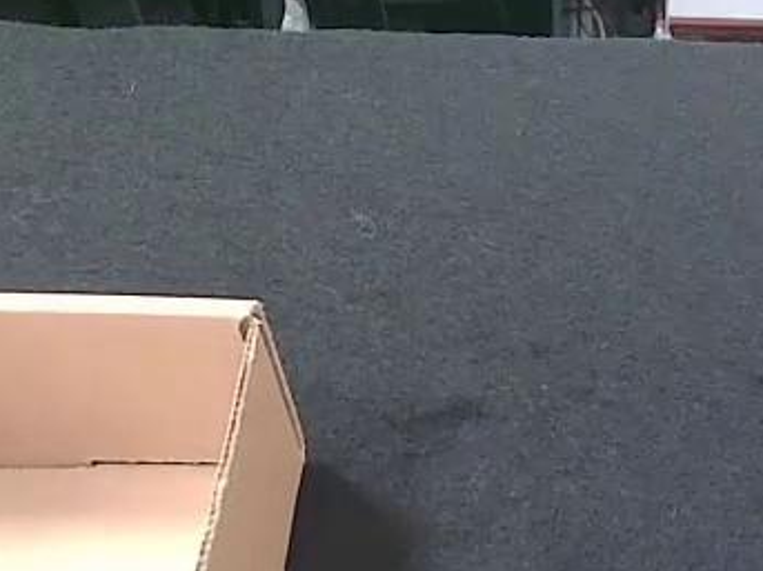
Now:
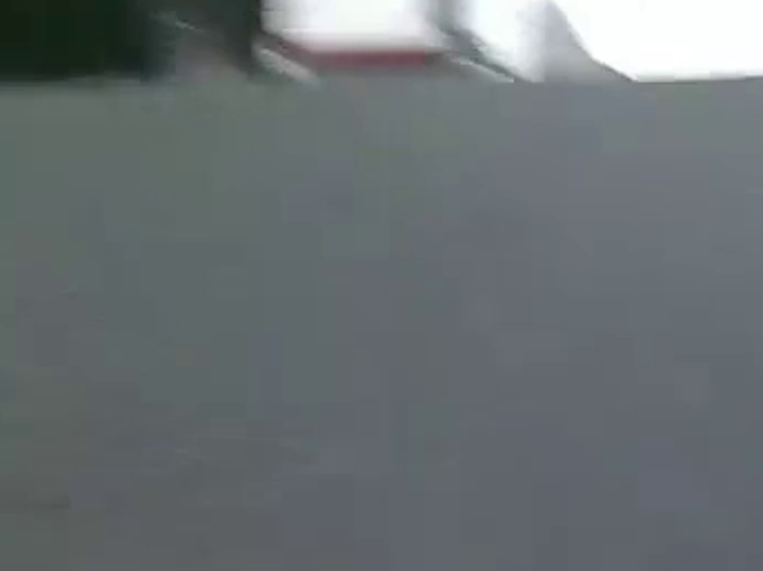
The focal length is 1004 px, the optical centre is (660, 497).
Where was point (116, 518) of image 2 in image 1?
[621, 477]
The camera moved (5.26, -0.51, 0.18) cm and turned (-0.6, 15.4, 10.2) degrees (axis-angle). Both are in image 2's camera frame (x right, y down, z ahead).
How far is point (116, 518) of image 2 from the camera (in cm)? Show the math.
Match in image 1: (621, 477)
Lens distortion: small
Corrected for the turn = (621, 477) rotated by (0.6, -15.4, -10.2) degrees = (338, 498)
Parallax in x = 338 - 116 = 222 px
Pixels from centre = 338 - 660 = -322 px
Depth = (focal length * move right - pixels from centre * move ahead) / parallax = (1004 * 5.26 - (-322) * 0.18) / 222 = (5281.04 - (-57.96)) / 222 = 5339 / 222 = 24.0 cm
